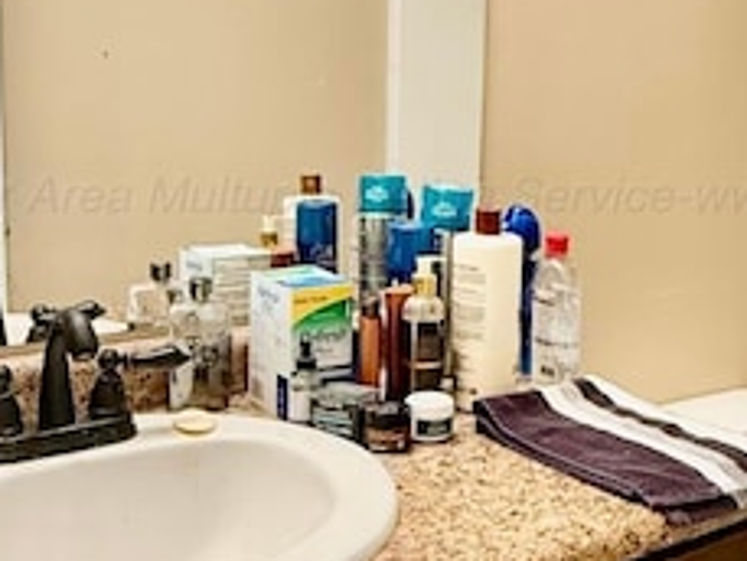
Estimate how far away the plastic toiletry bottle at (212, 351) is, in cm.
123.5
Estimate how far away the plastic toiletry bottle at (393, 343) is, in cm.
126.4
